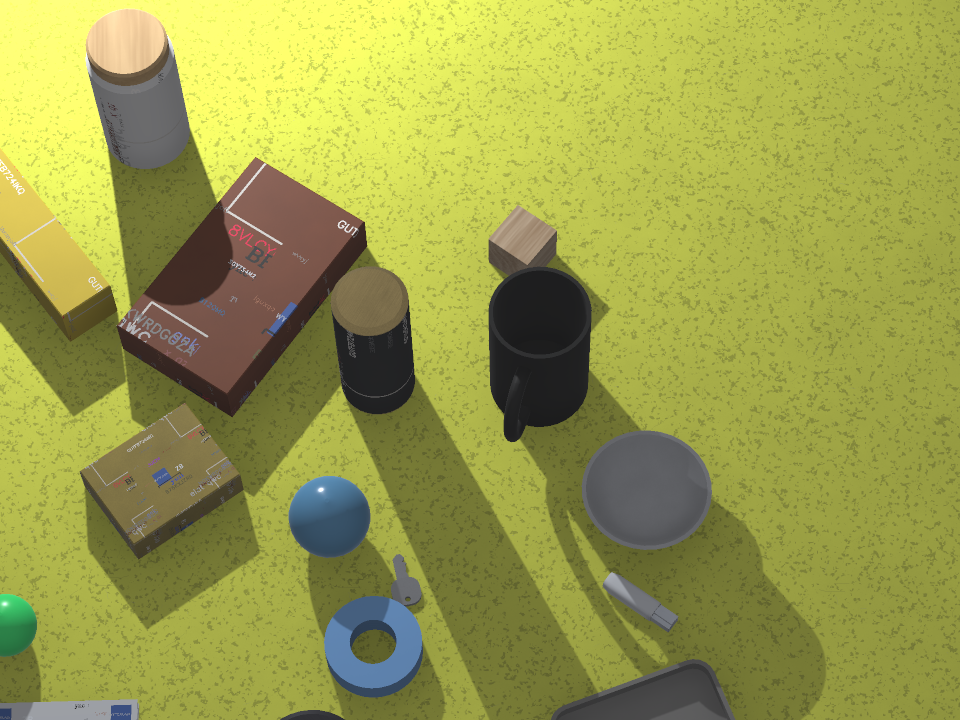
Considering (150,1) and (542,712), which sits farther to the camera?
(150,1)

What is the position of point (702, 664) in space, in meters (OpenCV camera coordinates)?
(0.152, 0.207, 1.885)

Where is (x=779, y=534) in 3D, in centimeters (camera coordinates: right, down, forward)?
(21.0, 12.2, 194.1)

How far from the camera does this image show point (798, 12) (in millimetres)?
2132

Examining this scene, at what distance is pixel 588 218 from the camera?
205.5 centimetres

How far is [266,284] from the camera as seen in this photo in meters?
1.990

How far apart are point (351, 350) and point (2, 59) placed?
0.423 m

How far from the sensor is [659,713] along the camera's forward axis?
6.170ft

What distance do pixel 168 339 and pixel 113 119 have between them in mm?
172

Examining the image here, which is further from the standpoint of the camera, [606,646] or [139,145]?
[139,145]

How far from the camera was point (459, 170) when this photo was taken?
2.074m

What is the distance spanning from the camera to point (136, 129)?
2.020 m

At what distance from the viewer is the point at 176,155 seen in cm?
207.3

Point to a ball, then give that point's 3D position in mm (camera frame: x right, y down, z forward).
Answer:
[329,516], at (-103, 107, 1892)

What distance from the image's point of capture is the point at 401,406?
198.4 centimetres

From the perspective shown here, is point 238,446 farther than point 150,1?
No

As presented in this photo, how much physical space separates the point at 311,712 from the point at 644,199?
505mm

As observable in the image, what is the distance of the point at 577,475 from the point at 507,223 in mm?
194
